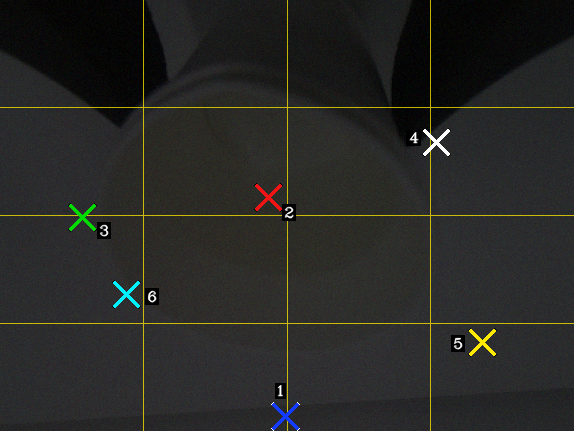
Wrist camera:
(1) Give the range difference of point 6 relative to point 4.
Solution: 8.5 centimeters
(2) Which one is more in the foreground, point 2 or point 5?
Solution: Point 2
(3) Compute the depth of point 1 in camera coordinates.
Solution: 38.1 centimeters
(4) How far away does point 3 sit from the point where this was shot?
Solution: 21.4 centimeters
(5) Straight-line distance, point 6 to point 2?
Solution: 14.6 centimeters
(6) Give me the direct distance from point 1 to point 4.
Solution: 29.0 centimeters
